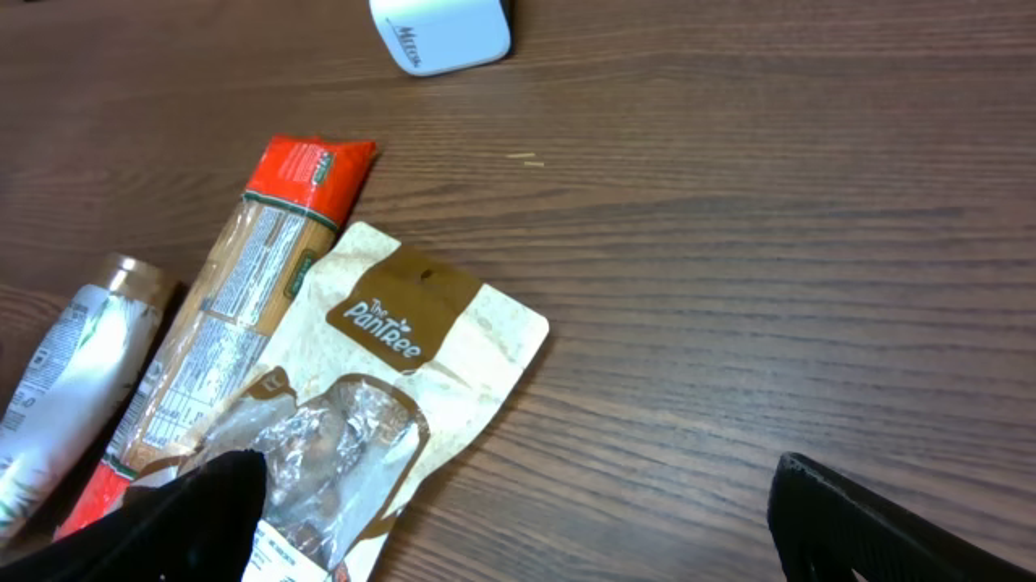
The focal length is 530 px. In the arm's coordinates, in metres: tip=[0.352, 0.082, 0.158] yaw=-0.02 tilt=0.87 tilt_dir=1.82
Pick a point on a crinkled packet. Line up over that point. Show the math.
Crinkled packet: pixel (386, 371)
Where the gripper would land: (620, 499)
Error right in the image ~ -0.116 m
Error up in the image ~ 0.063 m
Image right, in the arm's axes = (cos(yaw), sin(yaw)) = (cos(-0.02), sin(-0.02)) = (1.000, -0.020)
Image up, in the arm's axes = (-sin(yaw), cos(yaw)) = (0.020, 1.000)
Move = error right * image right + error up * image up = -0.116 * (1.000, -0.020) + 0.063 * (0.020, 1.000) = (-0.115, 0.065) m
Target = tip + move = (0.352, 0.082) + (-0.115, 0.065) = (0.237, 0.147) m
Length of the move = sqrt((-0.115)**2 + 0.065**2) = 0.132 m
Lined up before the move (within 0.02 m)? 0.132 >= 0.02, so no
